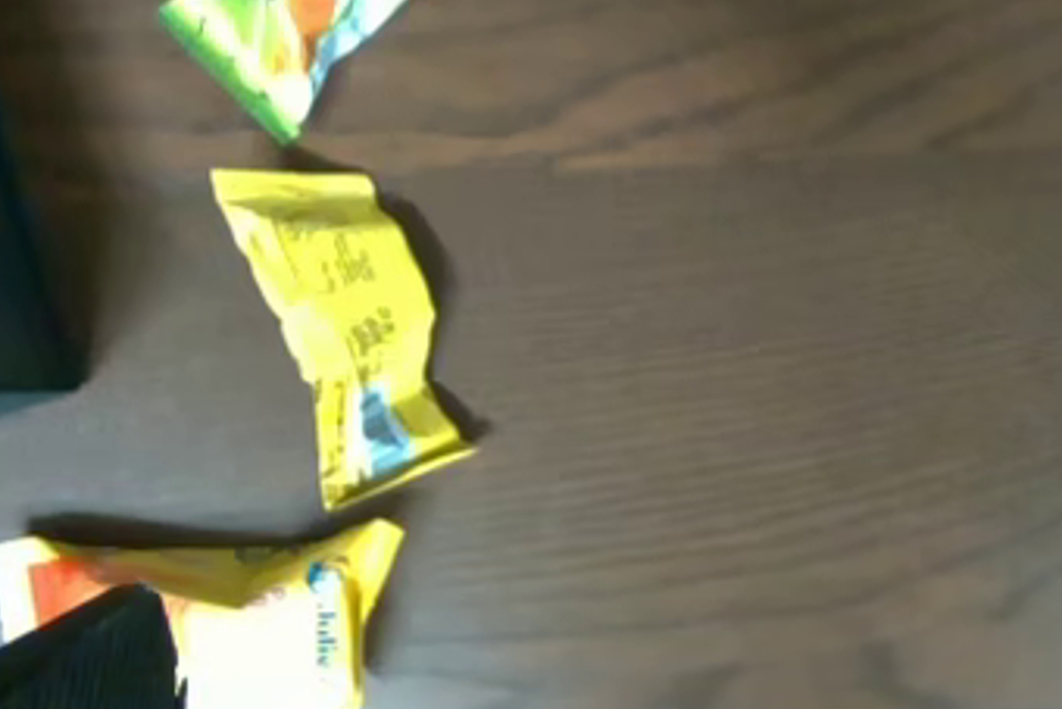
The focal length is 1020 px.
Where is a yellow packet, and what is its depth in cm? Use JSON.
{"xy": [323, 242], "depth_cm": 31.9}
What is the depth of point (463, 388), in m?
0.352
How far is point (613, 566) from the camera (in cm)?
35.5
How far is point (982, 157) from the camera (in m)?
0.394
